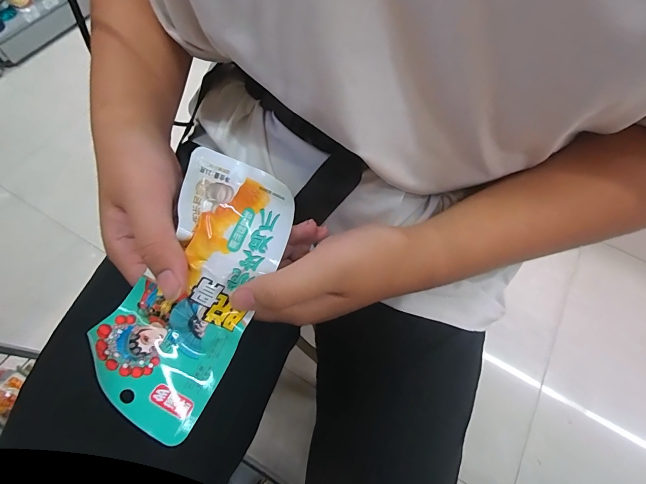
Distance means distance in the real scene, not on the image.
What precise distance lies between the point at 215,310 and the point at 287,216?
7.3cm

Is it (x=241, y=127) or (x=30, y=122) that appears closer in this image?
(x=241, y=127)

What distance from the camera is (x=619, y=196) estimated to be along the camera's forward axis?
9.27 inches

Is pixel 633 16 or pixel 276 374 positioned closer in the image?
pixel 633 16

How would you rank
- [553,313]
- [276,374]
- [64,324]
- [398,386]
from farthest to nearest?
[553,313]
[398,386]
[276,374]
[64,324]

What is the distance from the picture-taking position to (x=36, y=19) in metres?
1.262

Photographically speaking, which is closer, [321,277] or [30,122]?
[321,277]

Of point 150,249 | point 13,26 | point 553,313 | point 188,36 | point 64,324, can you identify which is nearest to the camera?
point 150,249

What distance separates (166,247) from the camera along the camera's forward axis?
8.14 inches

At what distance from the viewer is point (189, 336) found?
0.216 m

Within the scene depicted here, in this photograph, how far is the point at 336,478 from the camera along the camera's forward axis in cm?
39.9

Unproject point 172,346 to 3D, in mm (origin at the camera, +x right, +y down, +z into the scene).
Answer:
(-91, 63, 215)

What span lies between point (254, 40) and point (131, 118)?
0.096 meters

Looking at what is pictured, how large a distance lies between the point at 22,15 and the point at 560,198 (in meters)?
1.731

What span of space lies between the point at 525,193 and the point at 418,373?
261 millimetres

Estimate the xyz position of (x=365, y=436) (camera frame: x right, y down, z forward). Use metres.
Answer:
(0.049, 0.227, 0.414)

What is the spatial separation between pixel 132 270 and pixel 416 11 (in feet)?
0.709

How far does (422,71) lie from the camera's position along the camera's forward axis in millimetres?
198

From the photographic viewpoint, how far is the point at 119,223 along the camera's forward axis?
8.70 inches

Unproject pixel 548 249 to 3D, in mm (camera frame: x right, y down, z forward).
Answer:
(159, 5, 251)

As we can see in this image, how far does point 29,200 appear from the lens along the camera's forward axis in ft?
4.108

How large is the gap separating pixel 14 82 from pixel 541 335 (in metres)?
1.905

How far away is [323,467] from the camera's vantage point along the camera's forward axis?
0.403 m
